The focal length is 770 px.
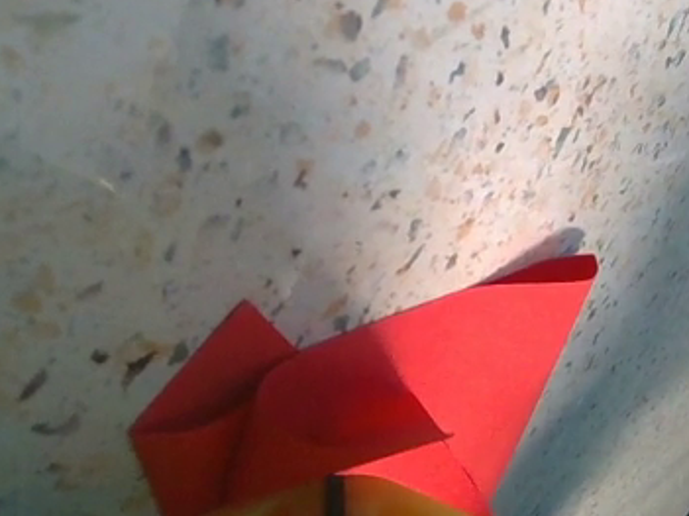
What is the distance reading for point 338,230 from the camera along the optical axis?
7.3 centimetres

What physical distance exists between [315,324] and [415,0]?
3.3 centimetres

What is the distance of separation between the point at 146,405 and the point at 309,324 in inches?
0.75

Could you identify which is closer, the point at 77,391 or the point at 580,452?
the point at 77,391

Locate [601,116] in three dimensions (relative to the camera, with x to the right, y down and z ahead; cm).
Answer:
(3.6, -2.0, 10.6)

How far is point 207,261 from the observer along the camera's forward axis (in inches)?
2.42

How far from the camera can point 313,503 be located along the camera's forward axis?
0.266 feet

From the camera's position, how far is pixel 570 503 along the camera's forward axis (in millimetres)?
231

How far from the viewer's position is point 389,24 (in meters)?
0.064

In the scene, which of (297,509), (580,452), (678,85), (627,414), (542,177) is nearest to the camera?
(297,509)

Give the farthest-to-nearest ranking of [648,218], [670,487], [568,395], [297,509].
[670,487] → [568,395] → [648,218] → [297,509]

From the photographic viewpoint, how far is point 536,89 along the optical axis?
89 mm

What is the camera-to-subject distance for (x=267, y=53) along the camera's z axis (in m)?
0.055

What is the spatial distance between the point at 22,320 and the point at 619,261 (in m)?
0.120

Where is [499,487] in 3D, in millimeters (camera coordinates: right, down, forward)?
(32, 48, 162)

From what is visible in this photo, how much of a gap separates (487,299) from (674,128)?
2.15 inches

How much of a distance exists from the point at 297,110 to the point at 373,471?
55mm

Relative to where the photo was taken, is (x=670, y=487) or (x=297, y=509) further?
(x=670, y=487)

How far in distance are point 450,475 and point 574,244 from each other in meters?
0.042

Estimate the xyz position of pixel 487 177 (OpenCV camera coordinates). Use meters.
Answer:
(0.017, -0.010, 0.090)

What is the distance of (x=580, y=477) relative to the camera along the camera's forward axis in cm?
22.2

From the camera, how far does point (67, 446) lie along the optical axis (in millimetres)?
60

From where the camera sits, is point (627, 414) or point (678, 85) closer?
point (678, 85)
